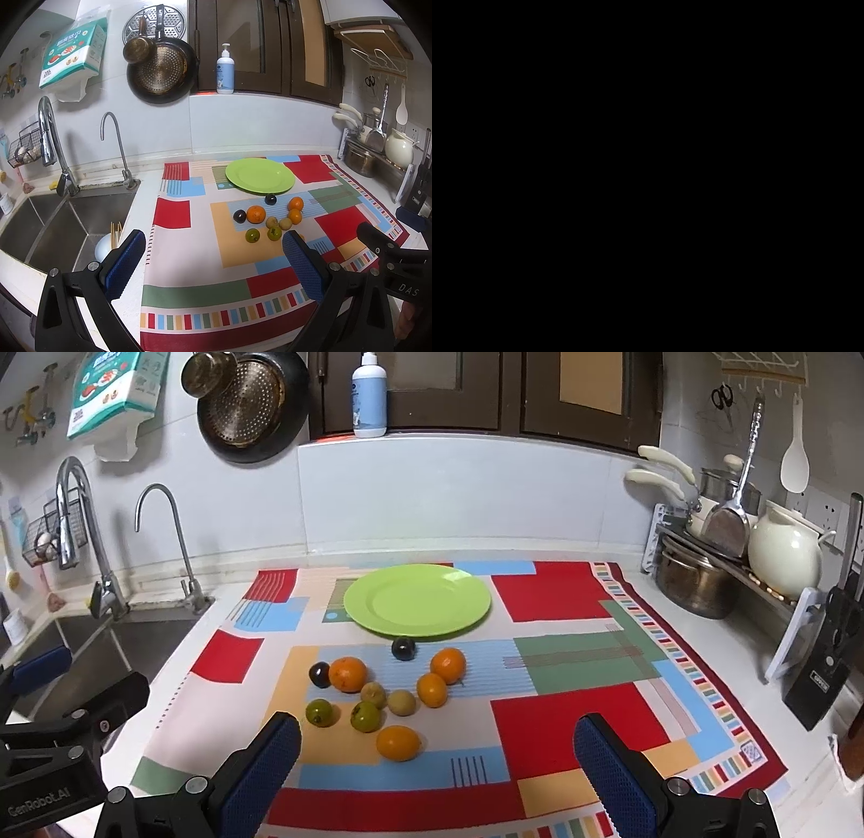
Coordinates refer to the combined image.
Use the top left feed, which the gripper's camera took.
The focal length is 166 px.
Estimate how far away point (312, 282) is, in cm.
6.2
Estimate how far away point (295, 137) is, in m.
0.613
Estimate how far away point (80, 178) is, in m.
0.537
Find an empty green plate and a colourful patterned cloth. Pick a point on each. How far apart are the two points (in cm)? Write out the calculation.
Empty green plate: at (260, 175), depth: about 51.7 cm
Colourful patterned cloth: at (188, 260), depth: about 27.3 cm
Difference across the image: about 25.2 cm
Depth difference = 51.7 - 27.3 = 24.4 cm
Straight-line distance = sqrt(difference across the image^2 + depth difference^2) = sqrt(25.2^2 + 24.4^2) = 35.1 cm
